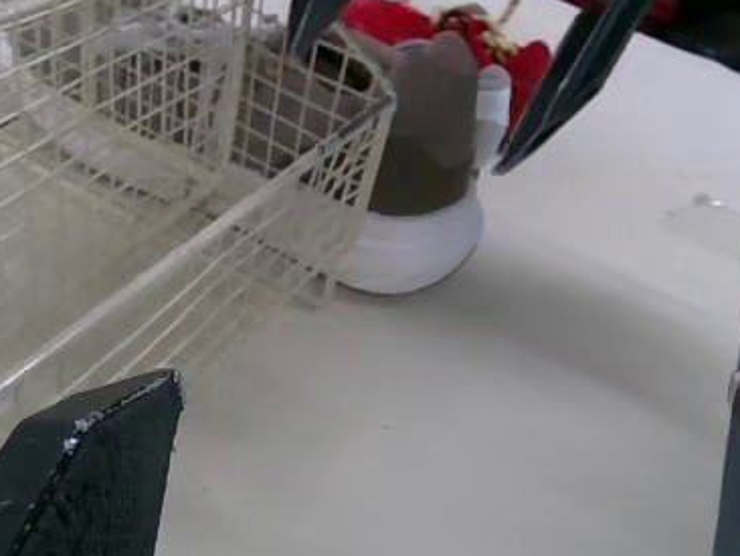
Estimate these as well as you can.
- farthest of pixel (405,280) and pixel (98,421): Pixel (405,280).
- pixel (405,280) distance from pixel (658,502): 140mm.
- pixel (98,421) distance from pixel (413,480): 226mm.
